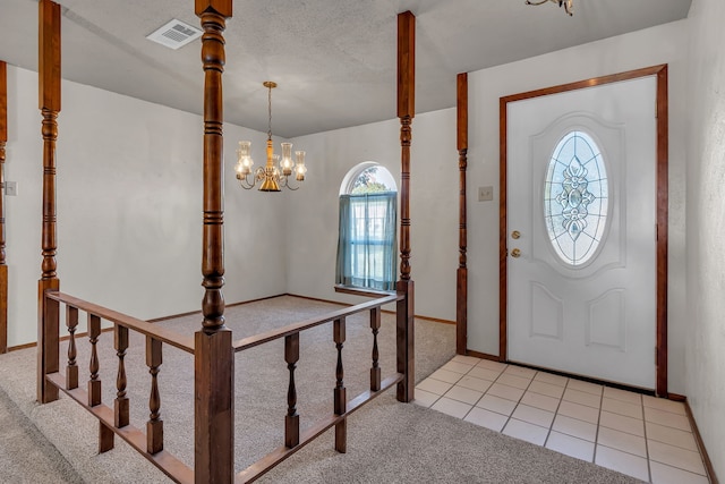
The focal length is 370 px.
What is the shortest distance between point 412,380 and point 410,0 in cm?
243

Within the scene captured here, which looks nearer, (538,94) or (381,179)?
(538,94)

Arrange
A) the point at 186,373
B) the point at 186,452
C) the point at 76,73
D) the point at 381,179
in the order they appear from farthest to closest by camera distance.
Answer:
the point at 381,179, the point at 76,73, the point at 186,373, the point at 186,452

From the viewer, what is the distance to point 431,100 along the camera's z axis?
4.20 metres

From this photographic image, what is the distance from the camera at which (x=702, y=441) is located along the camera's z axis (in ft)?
6.34

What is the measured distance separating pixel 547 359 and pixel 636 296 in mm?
802

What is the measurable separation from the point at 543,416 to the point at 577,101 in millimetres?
2287

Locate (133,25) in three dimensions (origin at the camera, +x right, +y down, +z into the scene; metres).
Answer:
(-1.61, -1.52, 2.61)

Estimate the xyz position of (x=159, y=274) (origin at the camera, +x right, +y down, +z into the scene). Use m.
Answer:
(-2.42, 0.39, 4.45)

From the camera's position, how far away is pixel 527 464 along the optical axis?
184cm

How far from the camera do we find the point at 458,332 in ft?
11.2

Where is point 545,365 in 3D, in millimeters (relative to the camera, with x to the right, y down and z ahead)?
(1477, 997, 3012)

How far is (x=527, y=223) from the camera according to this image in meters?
3.09

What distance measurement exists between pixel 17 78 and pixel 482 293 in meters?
4.64

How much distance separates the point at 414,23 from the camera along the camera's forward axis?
251 cm

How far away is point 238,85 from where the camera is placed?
3.75m

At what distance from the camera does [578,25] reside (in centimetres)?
258

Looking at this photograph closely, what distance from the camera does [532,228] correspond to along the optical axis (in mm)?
3061

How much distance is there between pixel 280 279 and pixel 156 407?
4.47 metres

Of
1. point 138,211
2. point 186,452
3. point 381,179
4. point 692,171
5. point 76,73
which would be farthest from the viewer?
point 381,179

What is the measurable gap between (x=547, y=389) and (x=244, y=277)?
4159 mm

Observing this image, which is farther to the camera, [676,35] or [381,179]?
[381,179]

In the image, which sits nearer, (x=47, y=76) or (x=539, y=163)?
(x=47, y=76)
